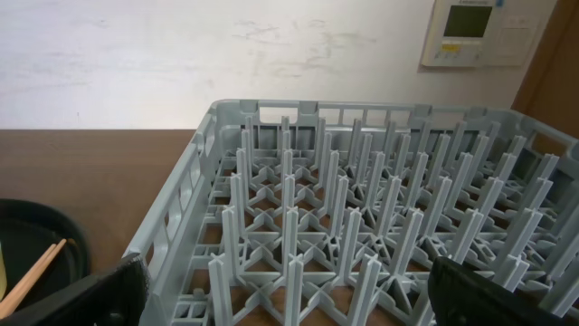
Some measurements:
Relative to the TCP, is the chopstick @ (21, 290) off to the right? No.
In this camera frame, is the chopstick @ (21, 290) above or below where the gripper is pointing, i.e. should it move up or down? Down.
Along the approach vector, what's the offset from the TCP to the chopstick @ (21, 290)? Approximately 11.5 centimeters.
